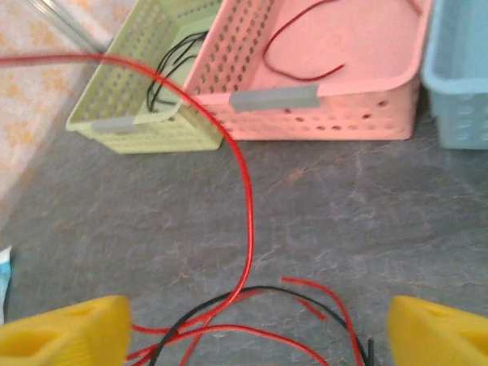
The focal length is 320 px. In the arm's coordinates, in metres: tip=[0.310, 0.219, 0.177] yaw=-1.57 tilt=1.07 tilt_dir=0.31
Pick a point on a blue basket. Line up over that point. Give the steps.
Blue basket: pixel (468, 72)
Spot straight below the gripper: (367, 347)
Error right in the image ≈ 0.118 m
Error up in the image ≈ 0.206 m
Image right, in the arm's axes = (cos(yaw), sin(yaw)) = (cos(-1.57), sin(-1.57)) = (0.001, -1.000)
Image up, in the arm's axes = (-sin(yaw), cos(yaw)) = (1.000, 0.001)
Move = error right × image right + error up × image up = 0.118 × (0.001, -1.000) + 0.206 × (1.000, 0.001) = (0.206, -0.118) m
New position = tip + move = (0.310, 0.219) + (0.206, -0.118) = (0.516, 0.101) m
Length of the move = √(0.206² + (-0.118)²) = 0.237 m
Lined up already (within 0.02 m)? 0.237 ≥ 0.02, so no
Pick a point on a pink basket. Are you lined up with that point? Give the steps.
Pink basket: pixel (365, 101)
Spot straight below the gripper: (367, 347)
Error right in the image ≈ 0.036 m
Error up in the image ≈ 0.159 m
Image right, in the arm's axes = (cos(yaw), sin(yaw)) = (cos(-1.57), sin(-1.57)) = (0.001, -1.000)
Image up, in the arm's axes = (-sin(yaw), cos(yaw)) = (1.000, 0.001)
Move = error right × image right + error up × image up = 0.036 × (0.001, -1.000) + 0.159 × (1.000, 0.001) = (0.159, -0.036) m
New position = tip + move = (0.310, 0.219) + (0.159, -0.036) = (0.469, 0.183) m
Length of the move = √(0.159² + (-0.036)²) = 0.163 m
Lined up (within 0.02 m)? 0.163 ≥ 0.02, so no
